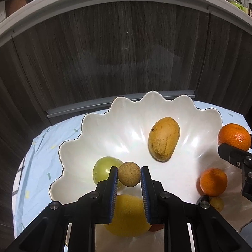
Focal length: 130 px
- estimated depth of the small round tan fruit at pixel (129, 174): 107 millimetres
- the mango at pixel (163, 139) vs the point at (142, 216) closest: the point at (142, 216)
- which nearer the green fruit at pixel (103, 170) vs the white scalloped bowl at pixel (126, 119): the green fruit
